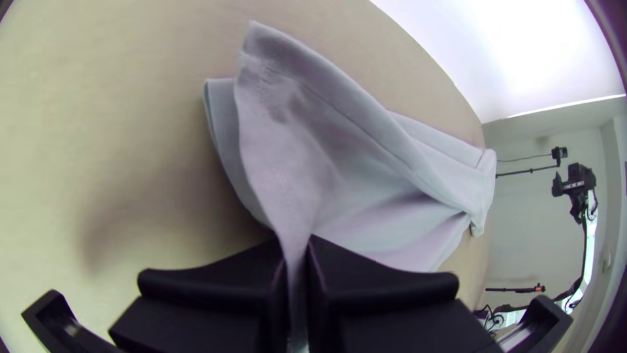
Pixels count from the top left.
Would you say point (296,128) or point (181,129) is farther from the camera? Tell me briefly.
Point (296,128) is farther.

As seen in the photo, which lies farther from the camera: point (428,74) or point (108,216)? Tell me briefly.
Point (428,74) sits farther back.

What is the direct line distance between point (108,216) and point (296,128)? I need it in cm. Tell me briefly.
Straight line: 10.1 centimetres.

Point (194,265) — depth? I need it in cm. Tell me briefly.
I'd say 8.6 centimetres.

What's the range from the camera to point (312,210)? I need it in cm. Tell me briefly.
11.7 centimetres or so.

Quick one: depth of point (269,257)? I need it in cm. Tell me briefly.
About 7.2 centimetres.

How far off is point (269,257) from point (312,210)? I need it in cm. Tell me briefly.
Roughly 4.9 centimetres.

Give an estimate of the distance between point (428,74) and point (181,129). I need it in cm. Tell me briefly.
Around 35.2 centimetres.

